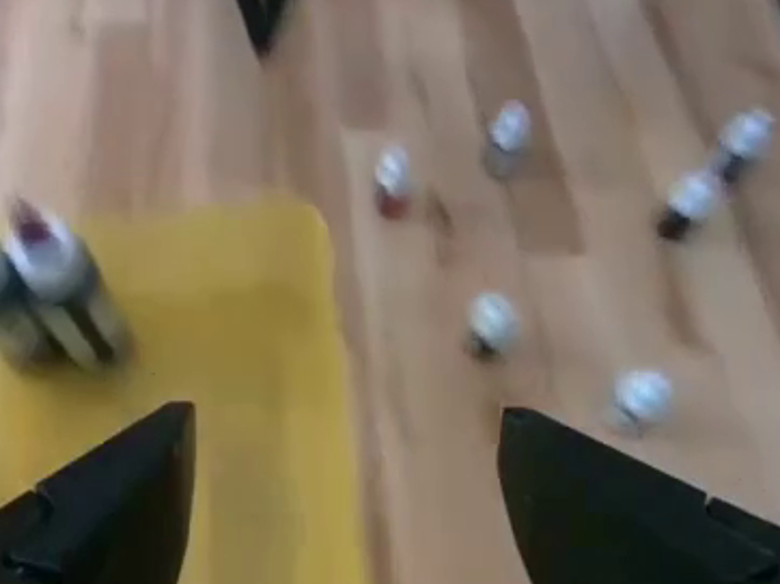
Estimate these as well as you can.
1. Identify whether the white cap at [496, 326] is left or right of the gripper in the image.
right
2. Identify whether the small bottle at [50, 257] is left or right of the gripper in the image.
left
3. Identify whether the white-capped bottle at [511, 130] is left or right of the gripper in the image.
right
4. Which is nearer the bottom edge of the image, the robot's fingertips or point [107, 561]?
Point [107, 561]
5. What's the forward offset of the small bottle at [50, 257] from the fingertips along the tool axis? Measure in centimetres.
18.3
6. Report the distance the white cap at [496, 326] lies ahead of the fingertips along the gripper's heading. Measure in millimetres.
218
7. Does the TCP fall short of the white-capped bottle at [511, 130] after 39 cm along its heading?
Nope
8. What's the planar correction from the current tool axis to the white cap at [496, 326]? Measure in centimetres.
right 8.4 / down 6.1
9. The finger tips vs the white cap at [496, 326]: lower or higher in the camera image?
Lower
